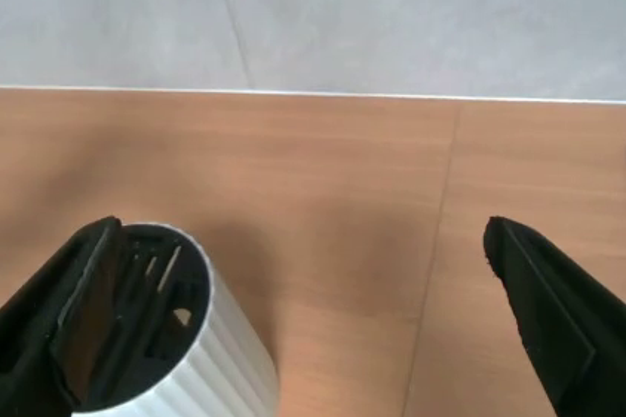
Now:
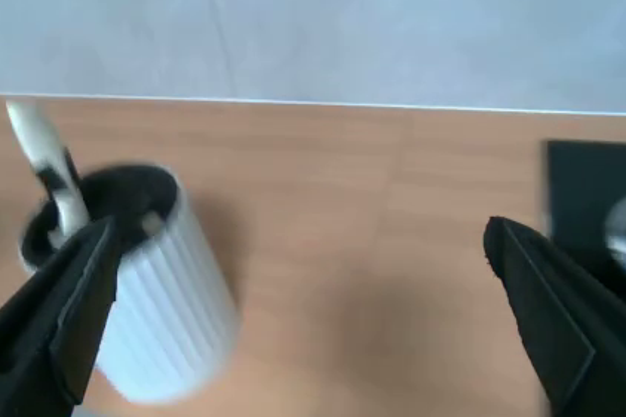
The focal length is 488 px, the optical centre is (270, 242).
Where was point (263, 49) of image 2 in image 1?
[282, 33]
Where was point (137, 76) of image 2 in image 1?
[136, 65]
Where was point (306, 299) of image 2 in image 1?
[354, 357]
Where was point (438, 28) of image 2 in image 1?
[499, 5]
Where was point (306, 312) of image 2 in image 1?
[355, 375]
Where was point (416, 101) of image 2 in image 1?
[466, 90]
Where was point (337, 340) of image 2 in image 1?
[396, 414]
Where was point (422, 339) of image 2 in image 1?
[500, 414]
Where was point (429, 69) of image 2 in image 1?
[484, 52]
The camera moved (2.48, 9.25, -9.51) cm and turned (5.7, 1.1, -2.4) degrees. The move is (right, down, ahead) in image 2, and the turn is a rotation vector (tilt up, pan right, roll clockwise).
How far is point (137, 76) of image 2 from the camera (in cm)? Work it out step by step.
Same point in image 1: (136, 65)
Lens distortion: small
Corrected for the turn = (136, 65) rotated by (-5.7, -1.1, 2.4) degrees = (137, 112)
Disparity in y = 112 − 76 = 36 px
Pixels from centre = 112 − 242 = -130 px
Depth = (focal length × move down − pixels from centre × move ahead) / disparity = (488 × 9.25 − (-130) × (-9.51)) / 36 = (4514 − 1236.3) / 36 = 3277.7 / 36 = 91.0 cm
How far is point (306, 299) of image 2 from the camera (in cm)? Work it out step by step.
Same point in image 1: (354, 357)
Lens distortion: small
Corrected for the turn = (354, 357) rotated by (-5.7, -1.1, 2.4) degrees = (341, 413)
Disparity in y = 413 − 299 = 114 px
Pixels from centre = 413 − 242 = 171 px
Depth = (focal length × move down − pixels from centre × move ahead) / disparity = (488 × 9.25 − 171 × (-9.51)) / 114 = (4514 − (-1626.21)) / 114 = 6140.21 / 114 = 53.9 cm
